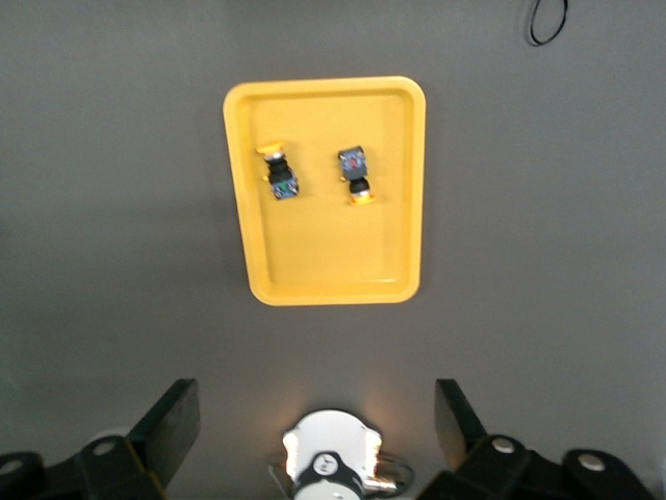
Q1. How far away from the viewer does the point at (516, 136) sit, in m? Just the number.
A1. 0.560

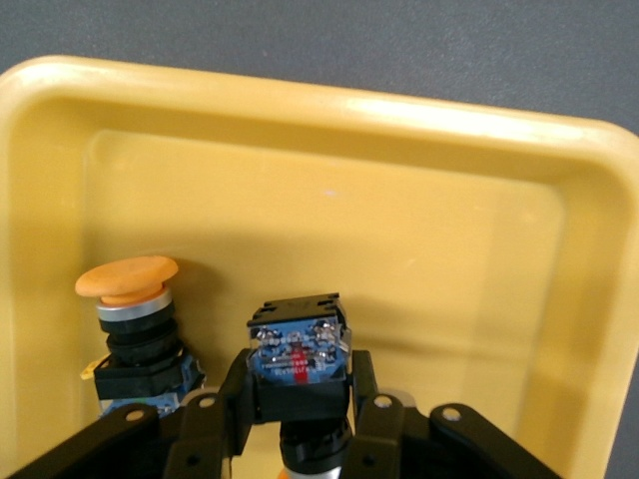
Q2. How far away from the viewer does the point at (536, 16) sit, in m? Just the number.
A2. 0.159

